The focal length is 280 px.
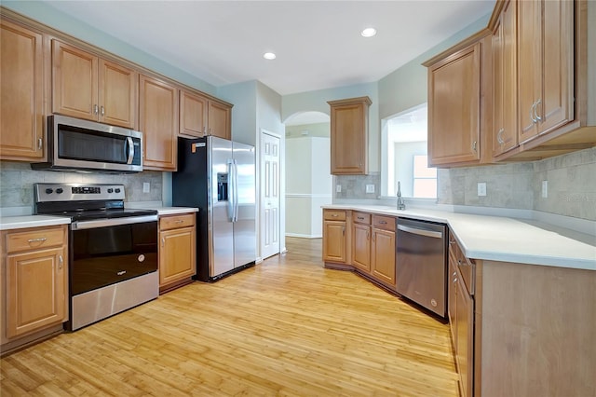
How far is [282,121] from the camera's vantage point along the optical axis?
5.09 metres

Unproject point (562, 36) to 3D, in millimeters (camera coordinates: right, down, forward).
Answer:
(1041, -637, 1115)

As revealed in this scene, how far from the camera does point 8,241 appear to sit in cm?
192

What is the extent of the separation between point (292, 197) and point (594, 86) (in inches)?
233

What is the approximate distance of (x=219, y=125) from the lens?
425 cm

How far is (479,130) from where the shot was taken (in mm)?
2354

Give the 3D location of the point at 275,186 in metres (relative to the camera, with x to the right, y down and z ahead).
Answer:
(-0.39, -0.20, 4.85)

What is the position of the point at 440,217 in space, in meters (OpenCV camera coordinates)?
(1.19, 0.16, 2.38)

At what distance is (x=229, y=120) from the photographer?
14.6 feet

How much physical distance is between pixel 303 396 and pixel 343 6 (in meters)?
3.00

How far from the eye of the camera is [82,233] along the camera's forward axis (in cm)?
232

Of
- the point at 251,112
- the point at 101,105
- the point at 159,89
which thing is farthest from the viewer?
the point at 251,112

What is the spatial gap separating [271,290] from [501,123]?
2650mm

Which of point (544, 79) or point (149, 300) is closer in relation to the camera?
point (544, 79)

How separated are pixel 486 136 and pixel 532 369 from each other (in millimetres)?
1789

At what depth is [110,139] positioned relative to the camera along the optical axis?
9.09ft

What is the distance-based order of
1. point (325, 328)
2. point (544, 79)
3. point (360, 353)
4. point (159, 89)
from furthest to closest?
point (159, 89) > point (325, 328) > point (360, 353) > point (544, 79)

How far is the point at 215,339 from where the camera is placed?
215cm

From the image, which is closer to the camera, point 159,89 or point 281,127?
point 159,89

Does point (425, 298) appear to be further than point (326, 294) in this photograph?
No

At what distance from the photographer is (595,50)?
1.00 meters

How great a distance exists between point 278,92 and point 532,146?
406 cm

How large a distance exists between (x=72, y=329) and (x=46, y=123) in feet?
5.53
